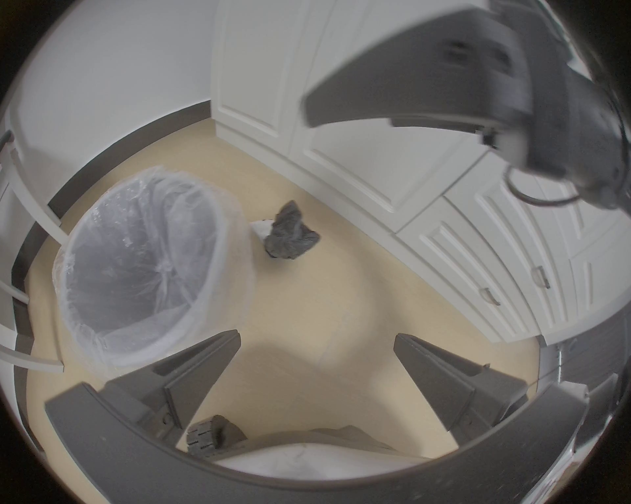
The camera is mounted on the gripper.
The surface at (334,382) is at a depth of 328 mm.
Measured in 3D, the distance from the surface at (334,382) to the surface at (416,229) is 444 mm.
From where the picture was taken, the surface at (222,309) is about 332 mm away.
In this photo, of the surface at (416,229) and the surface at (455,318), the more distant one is the surface at (455,318).
